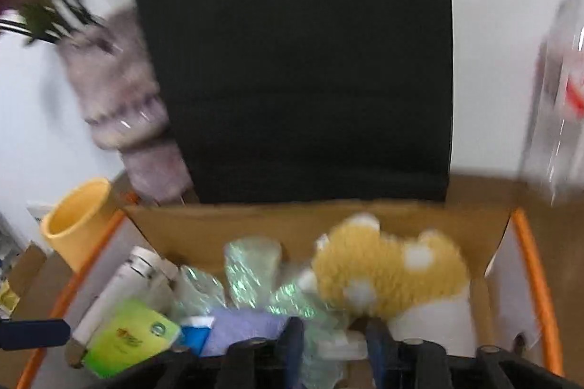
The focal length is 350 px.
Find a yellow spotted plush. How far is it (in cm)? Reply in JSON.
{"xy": [365, 271], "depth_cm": 20.9}
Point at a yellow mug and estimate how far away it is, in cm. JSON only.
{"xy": [73, 228], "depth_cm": 27.0}
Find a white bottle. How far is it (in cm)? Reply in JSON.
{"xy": [579, 76], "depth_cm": 21.2}
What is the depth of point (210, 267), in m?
0.292
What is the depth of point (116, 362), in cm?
19.3
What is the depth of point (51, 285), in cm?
33.0
